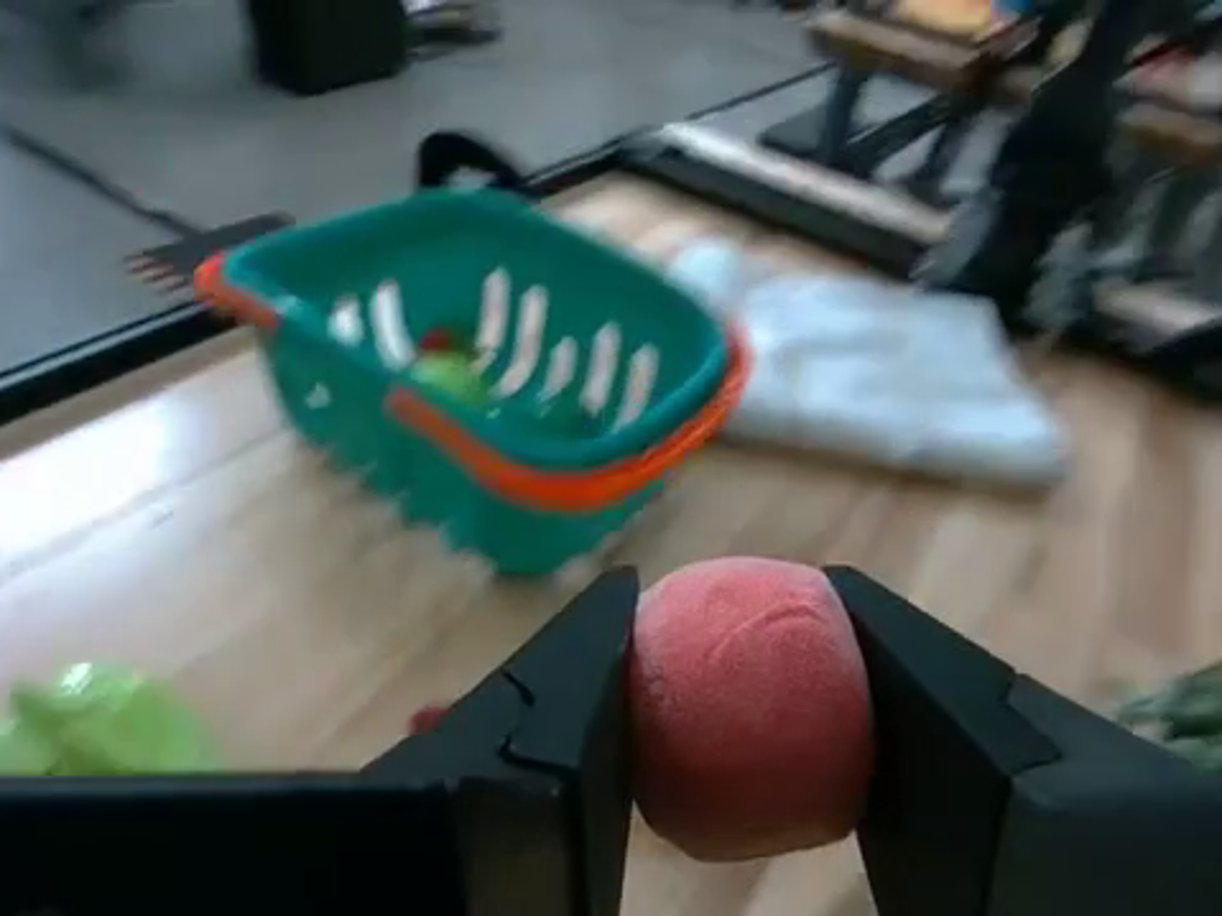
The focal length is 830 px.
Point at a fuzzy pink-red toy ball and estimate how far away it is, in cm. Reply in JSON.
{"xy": [751, 702], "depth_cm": 8.0}
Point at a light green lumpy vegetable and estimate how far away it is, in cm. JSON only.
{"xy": [98, 723], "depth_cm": 25.2}
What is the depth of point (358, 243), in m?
0.436
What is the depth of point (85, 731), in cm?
24.8
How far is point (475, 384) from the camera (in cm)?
46.7
